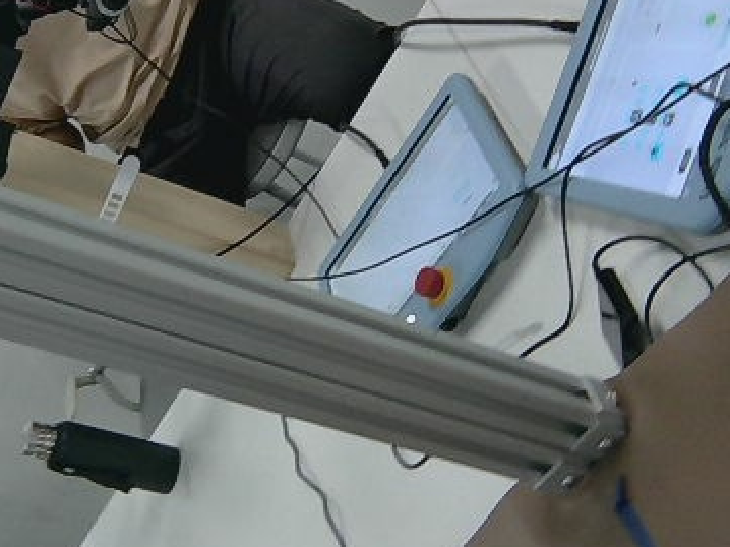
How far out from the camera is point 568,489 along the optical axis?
1.867ft

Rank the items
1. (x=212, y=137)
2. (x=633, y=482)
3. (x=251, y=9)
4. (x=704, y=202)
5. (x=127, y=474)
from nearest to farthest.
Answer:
1. (x=633, y=482)
2. (x=704, y=202)
3. (x=127, y=474)
4. (x=251, y=9)
5. (x=212, y=137)

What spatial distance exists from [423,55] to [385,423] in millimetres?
690

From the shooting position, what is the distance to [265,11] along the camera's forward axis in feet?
4.632

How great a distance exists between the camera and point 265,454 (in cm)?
116.6

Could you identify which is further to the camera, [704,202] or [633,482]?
[704,202]

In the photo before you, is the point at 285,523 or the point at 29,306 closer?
the point at 29,306

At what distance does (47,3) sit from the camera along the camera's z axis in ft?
3.309

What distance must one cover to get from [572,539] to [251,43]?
102.8 centimetres

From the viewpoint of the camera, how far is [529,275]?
82.9cm

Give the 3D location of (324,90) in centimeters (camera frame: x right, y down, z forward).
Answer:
(-5.6, -25.4, 129.5)

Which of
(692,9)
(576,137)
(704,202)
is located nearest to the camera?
(704,202)

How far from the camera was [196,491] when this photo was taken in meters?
1.308

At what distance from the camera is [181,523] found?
1.315 metres

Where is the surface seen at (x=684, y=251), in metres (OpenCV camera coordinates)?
(0.220, -0.017, 0.681)

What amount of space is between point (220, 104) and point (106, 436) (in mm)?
556

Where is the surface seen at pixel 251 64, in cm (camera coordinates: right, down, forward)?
(-17.3, -32.0, 140.9)

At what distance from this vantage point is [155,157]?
157.1cm

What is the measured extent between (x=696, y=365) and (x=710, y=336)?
1.7 cm

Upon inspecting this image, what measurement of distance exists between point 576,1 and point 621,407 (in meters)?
0.466

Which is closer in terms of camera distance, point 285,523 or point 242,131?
point 285,523

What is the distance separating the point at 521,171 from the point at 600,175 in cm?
10.9

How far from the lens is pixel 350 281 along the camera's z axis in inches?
40.89
